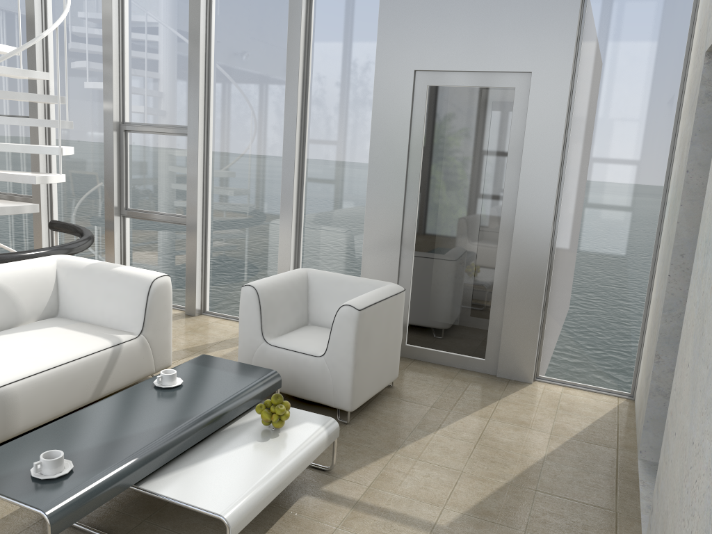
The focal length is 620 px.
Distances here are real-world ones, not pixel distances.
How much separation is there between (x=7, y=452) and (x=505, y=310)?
3.14m

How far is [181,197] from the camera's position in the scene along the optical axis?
540 cm

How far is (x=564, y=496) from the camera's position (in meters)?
2.91

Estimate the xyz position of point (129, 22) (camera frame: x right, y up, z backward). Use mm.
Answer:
(-1959, 2115, -5337)

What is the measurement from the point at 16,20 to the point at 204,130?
2.38 metres

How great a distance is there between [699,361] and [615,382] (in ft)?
8.30

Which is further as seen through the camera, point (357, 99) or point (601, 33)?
point (357, 99)

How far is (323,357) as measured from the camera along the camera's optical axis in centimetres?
350

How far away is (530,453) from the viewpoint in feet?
10.9

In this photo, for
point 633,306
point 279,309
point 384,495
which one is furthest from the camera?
point 633,306

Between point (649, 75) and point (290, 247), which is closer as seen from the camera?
point (649, 75)

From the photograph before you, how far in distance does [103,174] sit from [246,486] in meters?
4.25

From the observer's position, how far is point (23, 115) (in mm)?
5997

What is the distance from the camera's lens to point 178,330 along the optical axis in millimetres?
4983

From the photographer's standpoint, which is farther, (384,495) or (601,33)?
(601,33)

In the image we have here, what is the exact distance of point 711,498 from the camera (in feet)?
4.66

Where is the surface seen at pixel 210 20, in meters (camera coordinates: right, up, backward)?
(-1.19, 2.01, -5.02)

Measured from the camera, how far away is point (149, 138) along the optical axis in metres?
5.45

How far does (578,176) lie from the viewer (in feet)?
13.5

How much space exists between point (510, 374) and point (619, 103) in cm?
195

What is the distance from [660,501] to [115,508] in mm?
2151

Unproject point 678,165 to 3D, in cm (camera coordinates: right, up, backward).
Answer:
(180, 57, -344)

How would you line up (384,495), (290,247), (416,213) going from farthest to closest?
(290,247) → (416,213) → (384,495)
